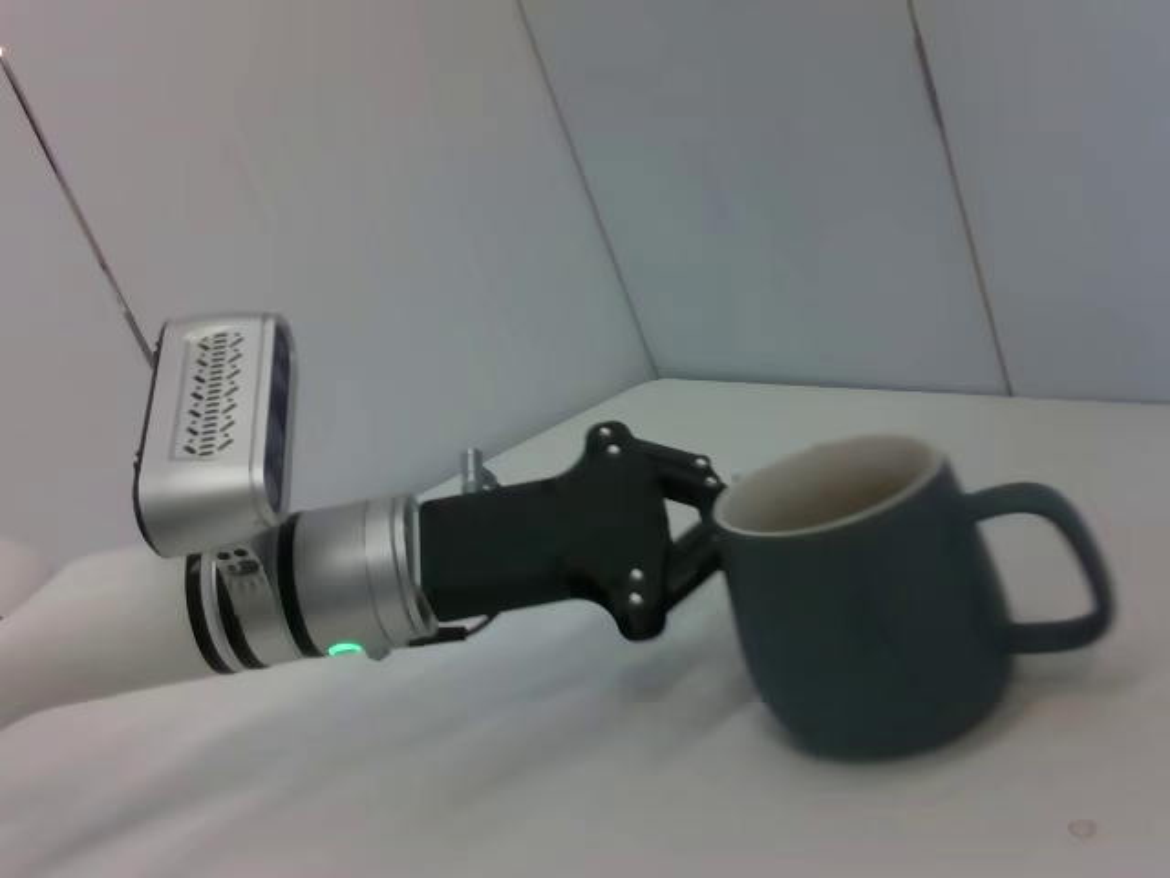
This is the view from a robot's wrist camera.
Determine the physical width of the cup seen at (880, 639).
12 cm

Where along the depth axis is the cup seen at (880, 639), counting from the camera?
36 cm

